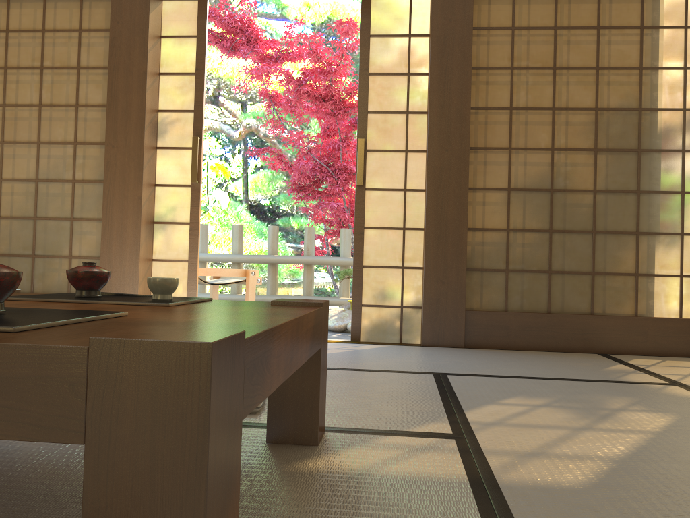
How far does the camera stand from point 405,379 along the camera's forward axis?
7.98ft

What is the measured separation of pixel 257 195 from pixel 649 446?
8.87m

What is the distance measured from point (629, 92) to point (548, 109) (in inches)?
19.4

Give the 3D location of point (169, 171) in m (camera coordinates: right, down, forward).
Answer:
(-1.17, -0.58, 3.99)

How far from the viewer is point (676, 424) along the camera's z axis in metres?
1.80

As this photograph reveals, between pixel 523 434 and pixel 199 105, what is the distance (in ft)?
10.3

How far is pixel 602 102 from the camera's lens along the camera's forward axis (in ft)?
11.9

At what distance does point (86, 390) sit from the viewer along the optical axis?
24.0 inches

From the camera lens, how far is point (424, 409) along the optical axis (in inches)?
74.4

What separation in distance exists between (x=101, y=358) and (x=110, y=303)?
729 mm

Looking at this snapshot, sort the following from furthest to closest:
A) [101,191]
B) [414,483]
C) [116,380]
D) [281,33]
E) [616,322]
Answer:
[281,33] > [101,191] > [616,322] > [414,483] > [116,380]

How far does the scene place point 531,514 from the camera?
1077 mm

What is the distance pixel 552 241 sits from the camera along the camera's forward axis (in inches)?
143

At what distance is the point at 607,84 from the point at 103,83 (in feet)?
10.5

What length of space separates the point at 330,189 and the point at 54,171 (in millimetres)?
3653

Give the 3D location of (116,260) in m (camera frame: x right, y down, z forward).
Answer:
(-1.45, 0.01, 3.79)

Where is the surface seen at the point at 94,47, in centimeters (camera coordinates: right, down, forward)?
(-165, -139, 395)

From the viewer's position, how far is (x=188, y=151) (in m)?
3.98

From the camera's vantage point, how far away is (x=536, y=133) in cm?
367

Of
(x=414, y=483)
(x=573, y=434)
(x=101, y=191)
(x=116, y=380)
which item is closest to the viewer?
(x=116, y=380)

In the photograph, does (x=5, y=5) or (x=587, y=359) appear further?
(x=5, y=5)

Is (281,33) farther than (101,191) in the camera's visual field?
Yes

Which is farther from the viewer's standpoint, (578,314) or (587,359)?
(578,314)
